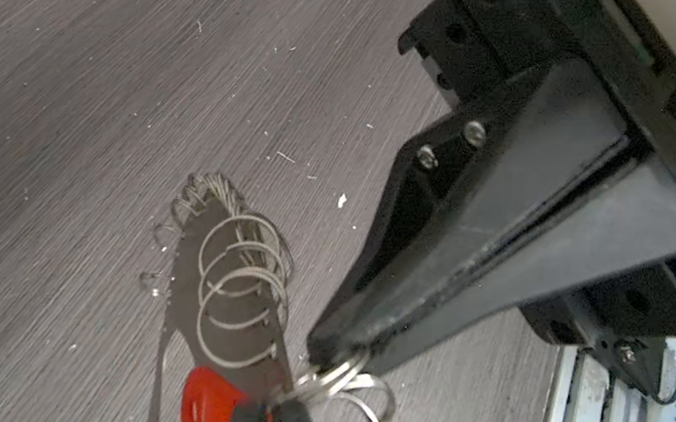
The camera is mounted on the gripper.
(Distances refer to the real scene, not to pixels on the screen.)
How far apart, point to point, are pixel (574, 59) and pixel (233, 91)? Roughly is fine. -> ~37 cm.
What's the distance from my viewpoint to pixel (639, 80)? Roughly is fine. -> ~13 cm.
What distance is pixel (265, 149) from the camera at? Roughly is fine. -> ~46 cm.
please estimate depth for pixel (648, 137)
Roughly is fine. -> ~13 cm.
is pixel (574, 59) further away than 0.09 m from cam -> Yes.
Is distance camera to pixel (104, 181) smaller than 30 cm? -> No.
